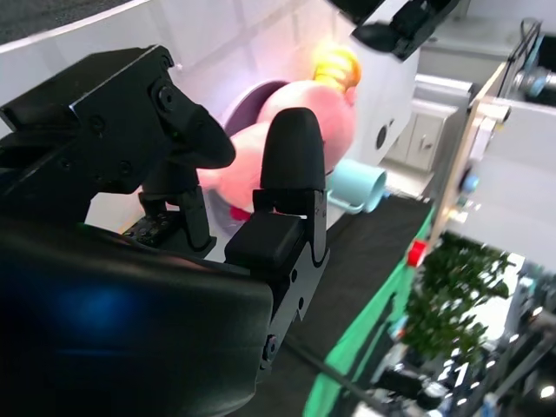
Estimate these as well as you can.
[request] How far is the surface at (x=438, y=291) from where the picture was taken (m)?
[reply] Roughly 3.94 m.
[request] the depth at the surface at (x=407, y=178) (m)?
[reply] 2.13 m, roughly.
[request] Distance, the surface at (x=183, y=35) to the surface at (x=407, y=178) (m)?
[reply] I get 2.04 m.
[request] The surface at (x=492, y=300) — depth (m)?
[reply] The surface at (x=492, y=300) sits about 4.07 m away.
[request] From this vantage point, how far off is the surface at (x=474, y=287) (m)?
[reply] I'd estimate 3.97 m.
